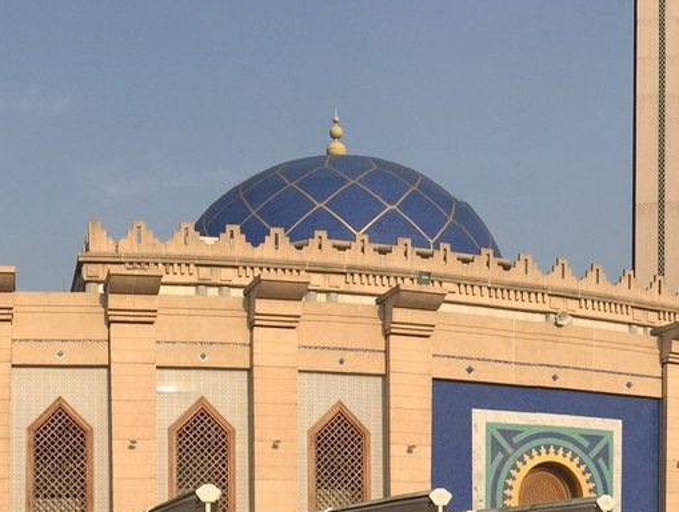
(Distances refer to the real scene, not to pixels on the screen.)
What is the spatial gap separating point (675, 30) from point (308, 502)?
74.9 ft

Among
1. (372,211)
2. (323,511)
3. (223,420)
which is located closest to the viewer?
(323,511)

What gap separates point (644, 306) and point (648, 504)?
524 centimetres

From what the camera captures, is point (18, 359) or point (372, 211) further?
point (372, 211)

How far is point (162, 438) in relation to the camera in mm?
27146

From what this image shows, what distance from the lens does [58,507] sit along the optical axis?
88.3 ft

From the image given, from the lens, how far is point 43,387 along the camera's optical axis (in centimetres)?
2715

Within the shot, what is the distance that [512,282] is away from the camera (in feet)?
104

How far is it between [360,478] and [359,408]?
1.37 metres

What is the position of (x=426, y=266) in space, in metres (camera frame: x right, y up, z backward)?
(1.95, -0.23, -31.38)

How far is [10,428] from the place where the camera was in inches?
1057

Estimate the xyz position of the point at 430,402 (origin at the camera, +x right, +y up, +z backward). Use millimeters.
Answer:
(1837, -2957, -28236)

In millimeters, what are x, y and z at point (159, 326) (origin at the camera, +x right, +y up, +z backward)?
(-3469, -1362, -27411)

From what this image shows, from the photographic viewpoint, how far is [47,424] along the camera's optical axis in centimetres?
2703

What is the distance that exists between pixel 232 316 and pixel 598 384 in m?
8.34

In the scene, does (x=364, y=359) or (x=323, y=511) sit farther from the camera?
(x=364, y=359)

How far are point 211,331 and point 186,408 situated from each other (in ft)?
5.14

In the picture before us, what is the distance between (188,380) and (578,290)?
10097 mm

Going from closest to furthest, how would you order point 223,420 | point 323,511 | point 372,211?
point 323,511
point 223,420
point 372,211

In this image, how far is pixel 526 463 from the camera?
2928cm

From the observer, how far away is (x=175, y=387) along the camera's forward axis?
27.4 meters

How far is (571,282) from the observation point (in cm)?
3257

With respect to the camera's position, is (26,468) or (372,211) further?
(372,211)
